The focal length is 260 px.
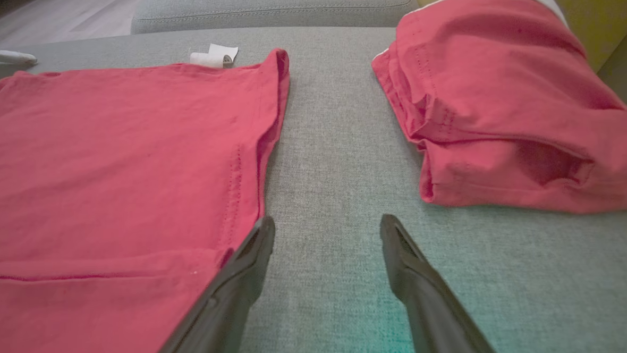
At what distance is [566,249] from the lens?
0.117 meters

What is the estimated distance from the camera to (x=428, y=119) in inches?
5.35

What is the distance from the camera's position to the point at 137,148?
0.161 meters

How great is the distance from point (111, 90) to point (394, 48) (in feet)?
0.697

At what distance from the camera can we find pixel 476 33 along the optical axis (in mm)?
173

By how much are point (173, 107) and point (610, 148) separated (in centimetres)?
25.6

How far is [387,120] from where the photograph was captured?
6.98 inches

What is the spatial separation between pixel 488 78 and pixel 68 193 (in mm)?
235

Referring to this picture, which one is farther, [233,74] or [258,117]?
[233,74]

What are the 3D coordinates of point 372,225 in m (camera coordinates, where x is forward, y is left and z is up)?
(0.128, -0.029, -0.024)

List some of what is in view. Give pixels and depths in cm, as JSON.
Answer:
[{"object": "small white tag", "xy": [213, 56], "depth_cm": 22.6}]

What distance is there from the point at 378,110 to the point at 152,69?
180 millimetres

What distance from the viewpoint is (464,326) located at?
5.7 centimetres

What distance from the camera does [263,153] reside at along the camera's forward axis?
151 millimetres

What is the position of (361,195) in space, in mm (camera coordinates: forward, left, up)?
(139, -25, -10)

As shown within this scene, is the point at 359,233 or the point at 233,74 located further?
the point at 233,74

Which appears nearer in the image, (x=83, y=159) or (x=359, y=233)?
(x=359, y=233)

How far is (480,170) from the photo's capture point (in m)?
0.122
